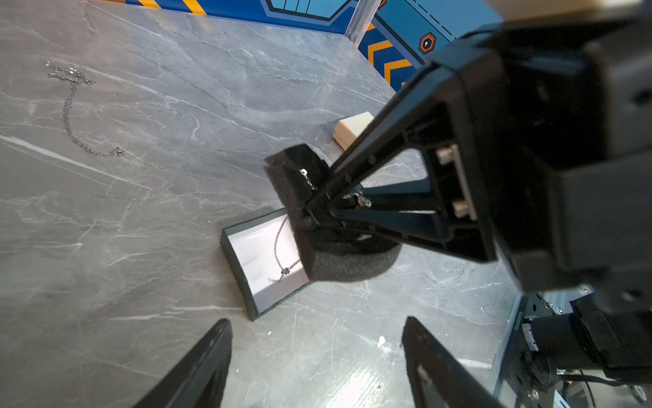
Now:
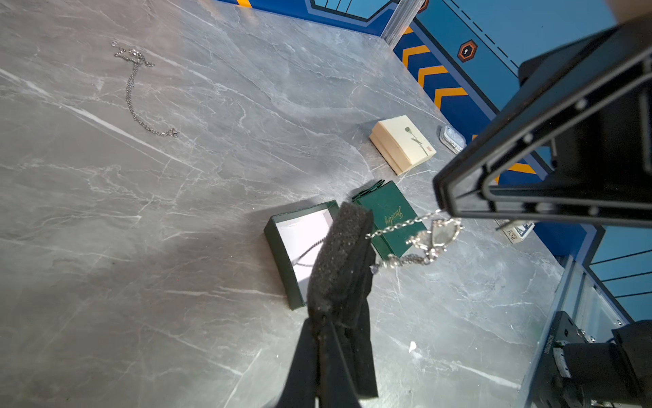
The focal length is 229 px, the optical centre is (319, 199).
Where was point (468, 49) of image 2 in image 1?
[427, 41]
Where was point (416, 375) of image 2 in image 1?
[385, 369]
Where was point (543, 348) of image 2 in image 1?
[513, 325]
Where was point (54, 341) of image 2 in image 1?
out of view
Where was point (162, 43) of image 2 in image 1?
[104, 58]
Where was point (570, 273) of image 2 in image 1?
hidden
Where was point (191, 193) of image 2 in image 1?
[139, 213]
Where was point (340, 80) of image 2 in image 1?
[301, 81]
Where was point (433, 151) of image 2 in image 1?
hidden
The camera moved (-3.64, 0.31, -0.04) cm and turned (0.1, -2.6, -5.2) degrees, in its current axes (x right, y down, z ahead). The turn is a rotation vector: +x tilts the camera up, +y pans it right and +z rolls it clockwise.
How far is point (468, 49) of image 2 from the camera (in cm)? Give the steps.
Match in image 1: (427, 41)
Lens distortion: small, but non-square pixels can throw off triangulation
Depth by eye ≈ 59.6 cm
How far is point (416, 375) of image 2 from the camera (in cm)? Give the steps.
Match in image 1: (385, 369)
Lens distortion: small, but non-square pixels can throw off triangulation
Depth by eye ≈ 24.2 cm
